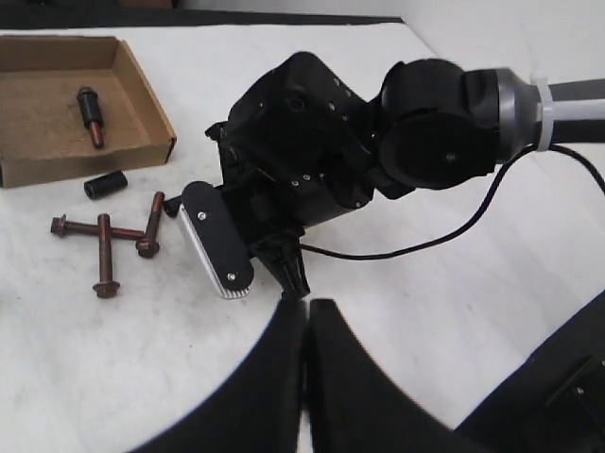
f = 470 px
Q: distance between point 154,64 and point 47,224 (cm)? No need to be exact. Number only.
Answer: 25
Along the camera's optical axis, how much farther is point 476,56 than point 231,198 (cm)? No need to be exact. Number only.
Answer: 52
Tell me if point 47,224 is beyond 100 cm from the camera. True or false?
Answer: False.
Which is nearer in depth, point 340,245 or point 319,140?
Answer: point 319,140
